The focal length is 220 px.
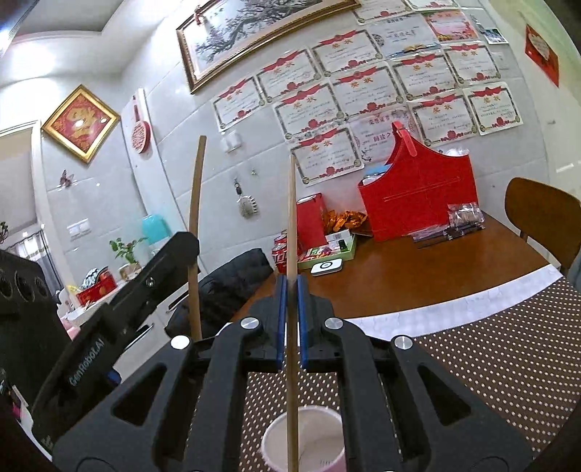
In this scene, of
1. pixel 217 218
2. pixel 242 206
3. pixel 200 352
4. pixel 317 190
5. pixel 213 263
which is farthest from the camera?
pixel 213 263

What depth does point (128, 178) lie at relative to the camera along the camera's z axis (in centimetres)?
127.7

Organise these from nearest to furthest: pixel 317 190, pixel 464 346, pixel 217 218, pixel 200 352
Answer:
1. pixel 200 352
2. pixel 464 346
3. pixel 317 190
4. pixel 217 218

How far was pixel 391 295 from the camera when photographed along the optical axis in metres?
0.440

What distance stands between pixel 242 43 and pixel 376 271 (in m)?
1.144

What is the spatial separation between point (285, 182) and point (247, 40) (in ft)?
2.485

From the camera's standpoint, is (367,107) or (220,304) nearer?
(220,304)

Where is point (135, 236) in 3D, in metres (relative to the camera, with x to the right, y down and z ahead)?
(-1.049, 0.082, 1.245)

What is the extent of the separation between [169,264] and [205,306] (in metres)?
0.624

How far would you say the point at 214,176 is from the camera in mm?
1116

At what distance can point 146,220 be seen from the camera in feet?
4.013

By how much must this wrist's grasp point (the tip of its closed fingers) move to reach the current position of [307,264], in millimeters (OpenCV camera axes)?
(51, 100, 619)

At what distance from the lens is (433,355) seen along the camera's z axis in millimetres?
242

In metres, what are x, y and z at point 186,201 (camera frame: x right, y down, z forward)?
(-0.633, -0.137, 1.246)

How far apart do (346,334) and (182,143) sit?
4.388 ft

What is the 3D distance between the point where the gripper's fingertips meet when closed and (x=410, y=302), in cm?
37.4

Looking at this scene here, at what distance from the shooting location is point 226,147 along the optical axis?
3.406ft

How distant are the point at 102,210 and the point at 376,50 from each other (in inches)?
67.94

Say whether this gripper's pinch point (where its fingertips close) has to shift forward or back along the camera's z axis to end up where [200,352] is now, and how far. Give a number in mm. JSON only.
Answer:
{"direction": "back", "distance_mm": 61}

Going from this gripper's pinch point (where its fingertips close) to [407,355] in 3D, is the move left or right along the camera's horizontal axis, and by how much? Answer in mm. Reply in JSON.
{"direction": "right", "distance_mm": 37}

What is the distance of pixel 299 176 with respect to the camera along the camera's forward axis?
3.159 ft

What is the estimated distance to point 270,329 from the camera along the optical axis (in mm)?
80

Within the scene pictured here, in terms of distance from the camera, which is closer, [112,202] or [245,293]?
[245,293]

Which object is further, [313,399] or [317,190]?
[317,190]

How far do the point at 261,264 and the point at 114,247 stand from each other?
35.27 inches

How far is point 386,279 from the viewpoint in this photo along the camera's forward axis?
19.86 inches

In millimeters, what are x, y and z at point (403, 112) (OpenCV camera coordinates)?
(438, -436, 723)
